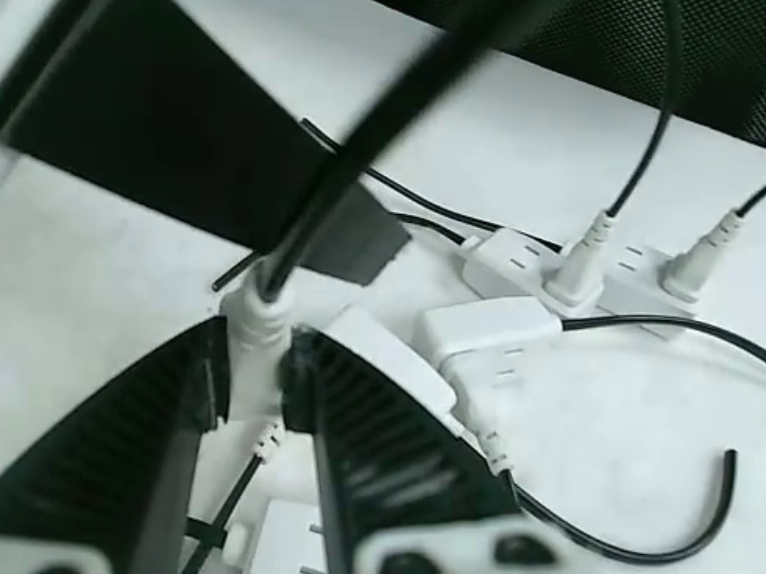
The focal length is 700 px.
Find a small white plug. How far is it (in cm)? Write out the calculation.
Location: (688, 272)
Opposite edges: (674, 295), (722, 217)
Span in the image = √((722 - 674)² + (295 - 217)²) = 92 px
True span ≈ 3.5 cm
Distance = focal length · true span / span in the image = 700 · 3.5 / 92 = 26.6 cm
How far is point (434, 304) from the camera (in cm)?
28.9
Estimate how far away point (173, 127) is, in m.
0.091
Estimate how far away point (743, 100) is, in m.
0.443
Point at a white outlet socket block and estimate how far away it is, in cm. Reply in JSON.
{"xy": [507, 264], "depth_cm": 28.2}
